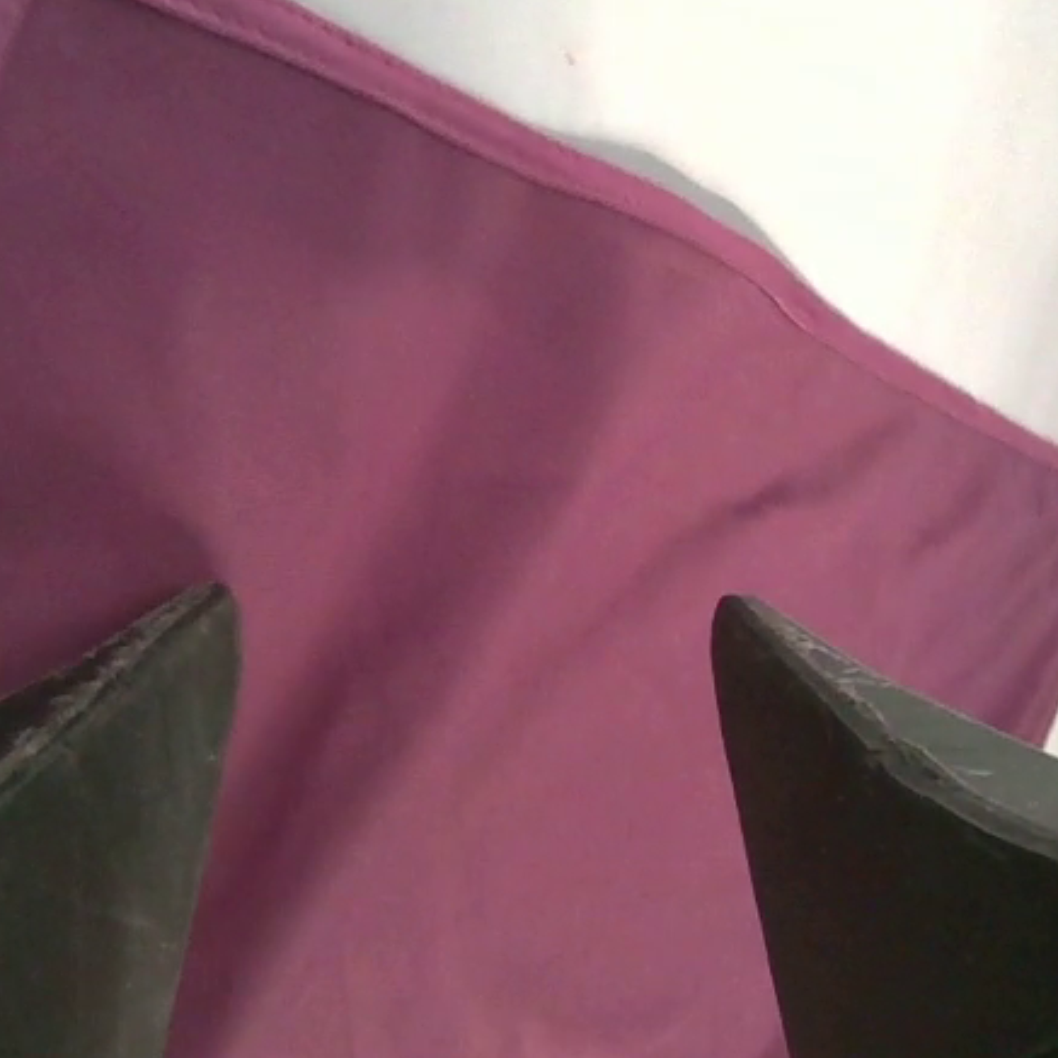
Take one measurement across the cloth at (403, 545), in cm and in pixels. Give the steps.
Physical size ≈ 15.0 cm
Edge pixels: (184, 978), (599, 162)
Size in pixels = √((599 - 184)² + (978 - 162)²) = 915 px
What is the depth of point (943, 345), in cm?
29.0
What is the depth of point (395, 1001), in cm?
19.6
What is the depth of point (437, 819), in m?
0.19
